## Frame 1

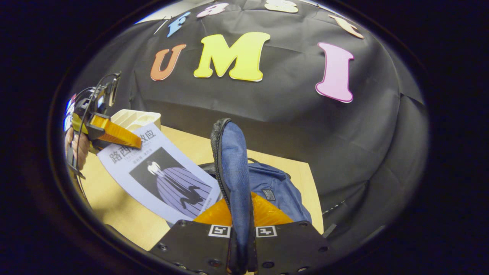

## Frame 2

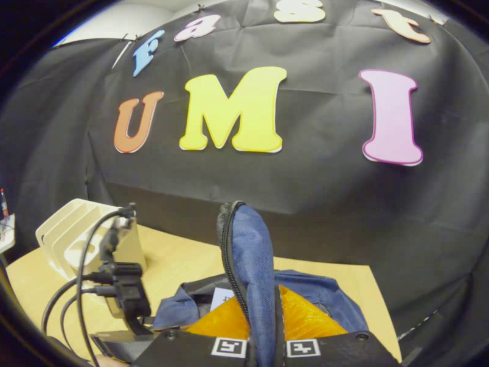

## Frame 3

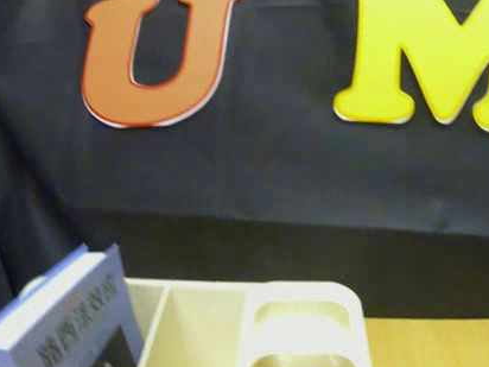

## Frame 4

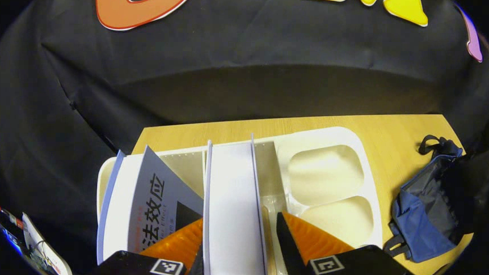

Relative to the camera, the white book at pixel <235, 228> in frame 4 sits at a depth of 93 millimeters.
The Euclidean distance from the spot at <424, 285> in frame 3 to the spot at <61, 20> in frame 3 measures 854 millimeters.
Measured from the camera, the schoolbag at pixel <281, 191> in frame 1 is 320 millimeters away.
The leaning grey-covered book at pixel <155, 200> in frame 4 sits 125 millimeters from the camera.
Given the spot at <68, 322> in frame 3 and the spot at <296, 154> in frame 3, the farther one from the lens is the spot at <296, 154> in frame 3.
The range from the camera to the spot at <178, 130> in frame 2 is 664 millimeters.
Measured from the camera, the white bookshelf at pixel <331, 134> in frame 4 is 194 millimeters away.
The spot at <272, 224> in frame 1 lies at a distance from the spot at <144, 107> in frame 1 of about 1051 millimeters.
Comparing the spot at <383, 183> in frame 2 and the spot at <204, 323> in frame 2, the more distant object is the spot at <383, 183> in frame 2.
